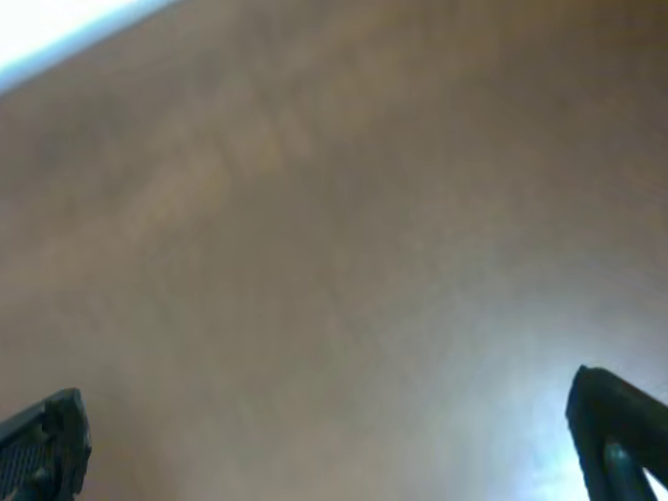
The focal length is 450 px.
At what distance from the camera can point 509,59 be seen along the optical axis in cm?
30.9

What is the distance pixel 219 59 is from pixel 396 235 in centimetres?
17.0

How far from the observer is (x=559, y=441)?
297 millimetres

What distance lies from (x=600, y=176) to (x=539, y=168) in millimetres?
40

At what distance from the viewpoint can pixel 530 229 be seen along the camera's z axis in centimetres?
30.3

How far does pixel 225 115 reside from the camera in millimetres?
303

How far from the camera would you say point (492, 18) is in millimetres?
310

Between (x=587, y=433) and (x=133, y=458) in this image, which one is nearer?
(x=587, y=433)

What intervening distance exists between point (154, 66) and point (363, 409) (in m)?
0.27

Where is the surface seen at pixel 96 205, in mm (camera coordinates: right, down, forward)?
(-162, -30, 298)

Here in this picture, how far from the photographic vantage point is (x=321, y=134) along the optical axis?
30.4 cm

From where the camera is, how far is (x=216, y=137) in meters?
0.30

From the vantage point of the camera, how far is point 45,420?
7.9 centimetres

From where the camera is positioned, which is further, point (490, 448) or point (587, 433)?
point (490, 448)

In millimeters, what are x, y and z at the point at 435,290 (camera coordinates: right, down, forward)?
(66, 26, 300)

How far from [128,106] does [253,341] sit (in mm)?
181

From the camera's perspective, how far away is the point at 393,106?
0.31 meters

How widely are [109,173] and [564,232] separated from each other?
306 millimetres

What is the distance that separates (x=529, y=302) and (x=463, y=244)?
0.06 m

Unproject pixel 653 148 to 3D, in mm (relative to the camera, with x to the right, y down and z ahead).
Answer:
(209, -67, 308)

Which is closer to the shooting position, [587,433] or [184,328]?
[587,433]
